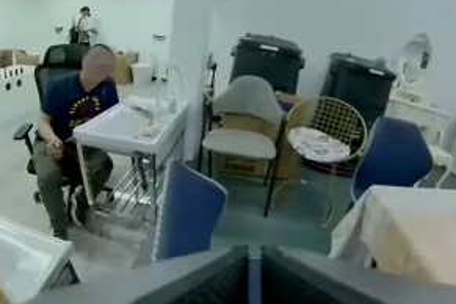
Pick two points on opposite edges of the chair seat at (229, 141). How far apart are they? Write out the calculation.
True span ≈ 41.7 cm
Edges: (205, 137), (274, 149)
Span in the image = √((274 - 205)² + (149 - 137)²) = 70 px
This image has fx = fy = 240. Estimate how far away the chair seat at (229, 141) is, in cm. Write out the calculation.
Distance from the camera = focal length × true span / span in the image = 240 × 41.7 / 70 = 143.0 cm
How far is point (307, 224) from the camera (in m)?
1.431
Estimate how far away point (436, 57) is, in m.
2.402
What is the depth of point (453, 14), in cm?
221.7
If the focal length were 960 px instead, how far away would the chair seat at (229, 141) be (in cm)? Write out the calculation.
Distance from the camera = focal length × true span / span in the image = 960 × 41.7 / 70 = 571.9 cm
